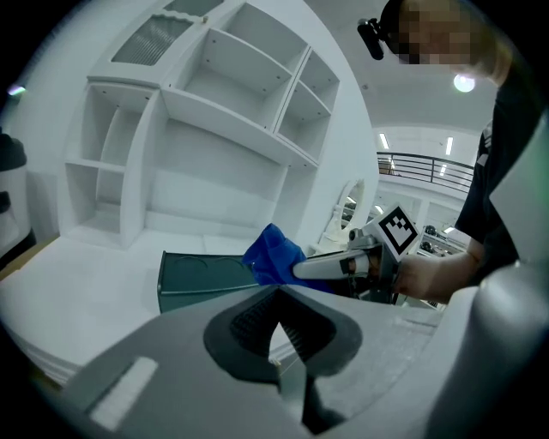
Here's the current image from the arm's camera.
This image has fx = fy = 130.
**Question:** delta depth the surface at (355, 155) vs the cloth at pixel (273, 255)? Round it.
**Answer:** 102 centimeters

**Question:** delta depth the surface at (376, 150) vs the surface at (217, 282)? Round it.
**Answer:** 125 centimeters

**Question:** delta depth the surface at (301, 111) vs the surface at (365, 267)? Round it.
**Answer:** 45 centimeters

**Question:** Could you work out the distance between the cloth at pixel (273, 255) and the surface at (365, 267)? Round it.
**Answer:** 13 centimeters

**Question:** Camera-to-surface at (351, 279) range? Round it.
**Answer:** 16 centimeters

